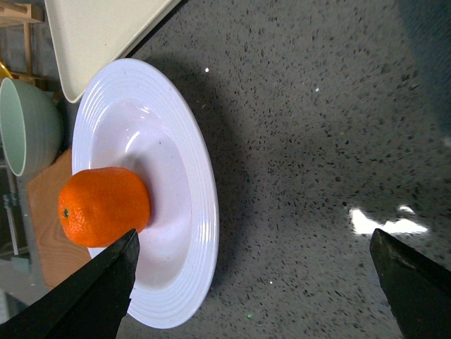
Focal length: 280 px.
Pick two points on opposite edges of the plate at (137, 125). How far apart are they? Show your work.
Real span ≈ 20.2 cm
Opposite edges: (103, 68), (198, 307)
Span in pixels = √((198 - 103)² + (307 - 68)²) = 257 px
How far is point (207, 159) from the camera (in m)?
0.17
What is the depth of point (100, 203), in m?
0.22
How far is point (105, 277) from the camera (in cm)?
7.7
